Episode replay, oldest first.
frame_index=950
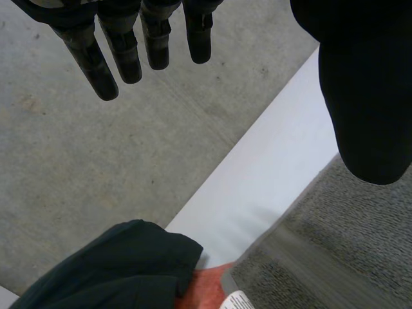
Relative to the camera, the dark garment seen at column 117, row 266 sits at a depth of 28 cm.
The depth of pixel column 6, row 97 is 51 cm.
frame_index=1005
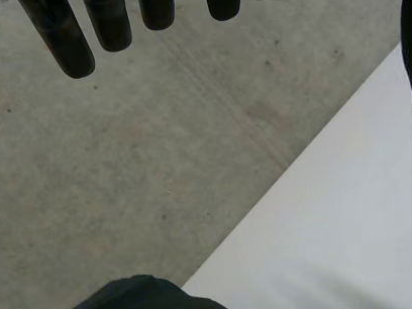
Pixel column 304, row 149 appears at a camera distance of 69 cm.
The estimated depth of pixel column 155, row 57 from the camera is 64 cm.
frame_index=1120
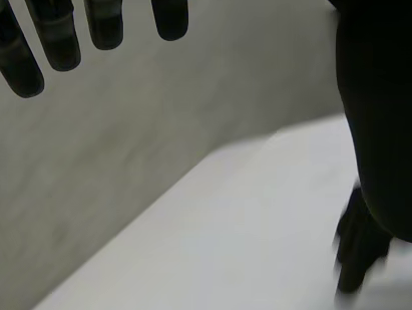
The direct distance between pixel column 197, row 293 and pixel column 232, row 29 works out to 85 cm.
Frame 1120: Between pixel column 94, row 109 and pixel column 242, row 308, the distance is 51 cm.
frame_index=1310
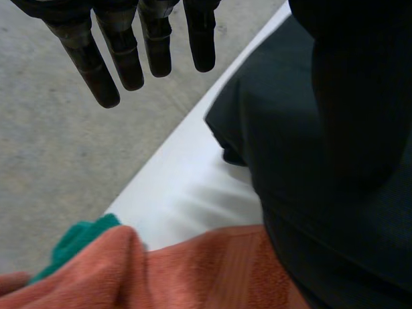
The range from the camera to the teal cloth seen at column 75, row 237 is 30 cm.
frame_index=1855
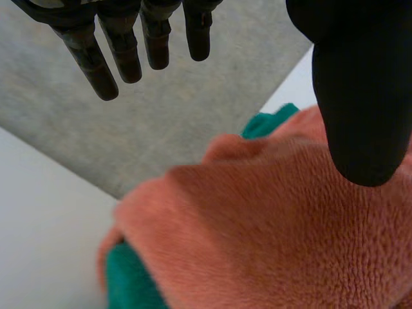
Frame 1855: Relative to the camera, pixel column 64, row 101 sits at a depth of 46 cm.
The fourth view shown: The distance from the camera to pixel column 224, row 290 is 17 cm.
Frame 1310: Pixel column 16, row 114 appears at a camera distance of 43 cm.
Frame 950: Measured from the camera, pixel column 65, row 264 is 26 cm away.
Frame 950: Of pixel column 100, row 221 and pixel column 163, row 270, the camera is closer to pixel column 163, row 270.
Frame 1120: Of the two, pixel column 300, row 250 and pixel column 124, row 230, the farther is pixel column 124, row 230.
